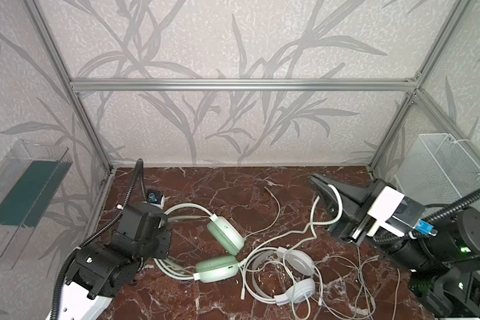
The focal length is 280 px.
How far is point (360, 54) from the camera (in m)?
0.911
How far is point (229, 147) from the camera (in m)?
1.209
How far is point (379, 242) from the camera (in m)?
0.396
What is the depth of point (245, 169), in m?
1.227
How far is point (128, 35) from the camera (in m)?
0.859
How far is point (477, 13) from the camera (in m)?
0.759
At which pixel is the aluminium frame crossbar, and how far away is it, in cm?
(390, 85), 96.5 cm
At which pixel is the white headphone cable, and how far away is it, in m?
(344, 288), 0.893 m
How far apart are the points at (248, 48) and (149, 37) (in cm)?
31.1
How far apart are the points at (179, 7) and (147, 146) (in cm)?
56.0
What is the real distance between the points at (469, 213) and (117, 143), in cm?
115.3
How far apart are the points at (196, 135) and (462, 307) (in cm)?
97.7
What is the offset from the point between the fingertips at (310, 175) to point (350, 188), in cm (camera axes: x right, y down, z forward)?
4.9, 1.9, -2.3
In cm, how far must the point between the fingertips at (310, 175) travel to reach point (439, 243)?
17.9
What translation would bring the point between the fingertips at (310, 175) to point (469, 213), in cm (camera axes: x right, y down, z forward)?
17.6, 5.0, -6.7
